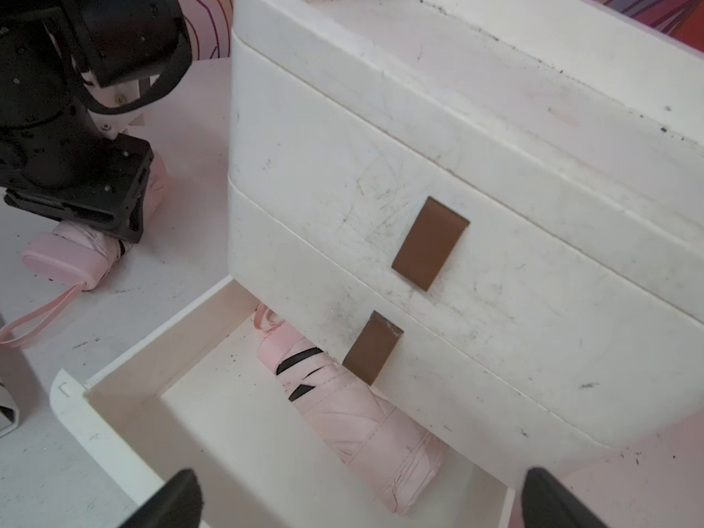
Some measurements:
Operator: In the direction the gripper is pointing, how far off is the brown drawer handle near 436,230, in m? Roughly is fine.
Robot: 0.09 meters.
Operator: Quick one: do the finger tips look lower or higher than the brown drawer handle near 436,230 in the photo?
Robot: Lower.
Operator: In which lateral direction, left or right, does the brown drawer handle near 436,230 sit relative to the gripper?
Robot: Right.
